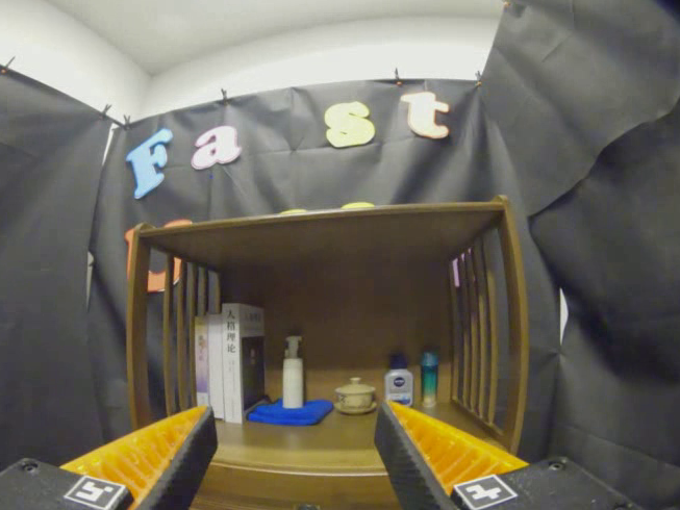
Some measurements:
The countertop at [343, 437]: more than 300 millimeters from the lens or not? Answer yes or no. Yes.
Between the small lidded pot at [355, 396] and the folded blue cloth at [295, 416], how far is it? Reply in plain English. roughly 131 millimeters
Which is nearer to us in this shot, the point at [299, 202] or the small lidded pot at [355, 396]? Reply in plain English. The small lidded pot at [355, 396], it seems.
What's the 3D distance the point at [203, 345] to the point at [462, 176]? Reply in plain English. Estimated: 1059 millimeters.
Out of the folded blue cloth at [295, 416] and the point at [355, 127], which is closer in? Reply in plain English. Closer: the folded blue cloth at [295, 416]
